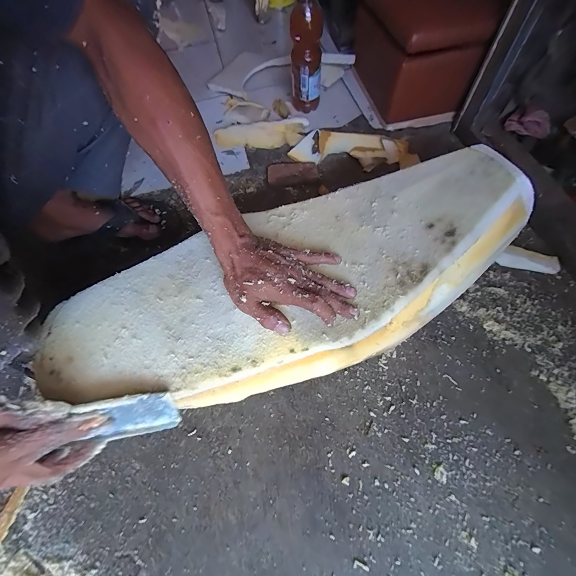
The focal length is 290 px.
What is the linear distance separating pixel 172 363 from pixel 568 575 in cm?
51.8

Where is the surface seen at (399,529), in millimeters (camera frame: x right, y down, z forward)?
(140, 302, 361)

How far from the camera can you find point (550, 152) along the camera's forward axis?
567mm

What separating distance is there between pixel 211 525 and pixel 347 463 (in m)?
0.19

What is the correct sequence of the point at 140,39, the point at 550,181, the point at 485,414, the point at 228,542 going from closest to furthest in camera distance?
the point at 140,39 → the point at 228,542 → the point at 485,414 → the point at 550,181

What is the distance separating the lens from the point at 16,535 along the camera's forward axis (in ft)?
1.23

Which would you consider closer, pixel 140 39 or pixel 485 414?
pixel 140 39

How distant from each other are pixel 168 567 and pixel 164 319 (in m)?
0.31

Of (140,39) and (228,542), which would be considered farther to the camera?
(228,542)

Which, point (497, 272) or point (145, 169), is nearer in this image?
point (497, 272)

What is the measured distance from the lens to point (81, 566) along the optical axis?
0.36 meters

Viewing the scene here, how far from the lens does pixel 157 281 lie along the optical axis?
39.0cm

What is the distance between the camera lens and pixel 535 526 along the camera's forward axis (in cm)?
35.4

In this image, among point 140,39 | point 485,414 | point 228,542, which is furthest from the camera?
point 485,414

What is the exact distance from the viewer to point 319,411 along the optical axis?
1.396ft

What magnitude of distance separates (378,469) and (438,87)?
75.9 centimetres

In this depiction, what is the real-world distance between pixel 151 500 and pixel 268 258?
0.36m

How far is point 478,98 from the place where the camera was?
23.97 inches

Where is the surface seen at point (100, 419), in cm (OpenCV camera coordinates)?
(-20.4, 14.3, 31.3)

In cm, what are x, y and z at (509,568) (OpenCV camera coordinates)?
(26.0, 33.0, 33.8)

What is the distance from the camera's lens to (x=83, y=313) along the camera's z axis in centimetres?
36.8

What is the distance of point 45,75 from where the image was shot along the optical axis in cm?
32.4

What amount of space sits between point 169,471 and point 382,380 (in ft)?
1.08
